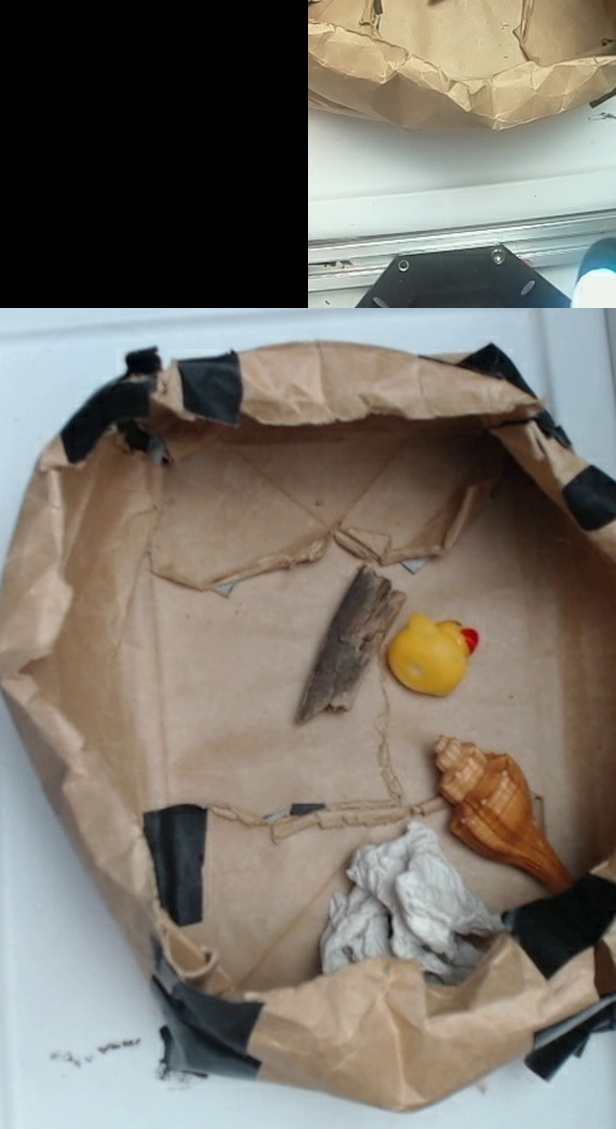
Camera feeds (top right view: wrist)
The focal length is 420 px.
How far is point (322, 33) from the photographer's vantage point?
15.7 centimetres

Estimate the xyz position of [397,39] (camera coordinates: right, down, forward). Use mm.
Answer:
(-41, -73, 262)

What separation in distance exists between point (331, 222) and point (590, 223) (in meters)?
0.164

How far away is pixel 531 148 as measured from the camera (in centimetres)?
27.2

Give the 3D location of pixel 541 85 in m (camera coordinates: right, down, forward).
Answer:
(0.032, -0.027, 0.172)

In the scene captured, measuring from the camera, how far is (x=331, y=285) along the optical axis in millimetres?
259

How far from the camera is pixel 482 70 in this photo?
270 mm

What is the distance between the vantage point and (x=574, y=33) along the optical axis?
27.7cm

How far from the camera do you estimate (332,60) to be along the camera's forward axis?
158mm

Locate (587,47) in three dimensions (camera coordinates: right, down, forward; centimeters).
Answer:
(8.1, -6.9, 27.7)

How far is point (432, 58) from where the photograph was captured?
0.872 feet

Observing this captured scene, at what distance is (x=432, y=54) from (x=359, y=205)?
0.107m

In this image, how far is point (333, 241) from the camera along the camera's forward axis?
26.0 centimetres

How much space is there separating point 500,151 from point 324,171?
11.1 cm

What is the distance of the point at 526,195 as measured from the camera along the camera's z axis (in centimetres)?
27.2
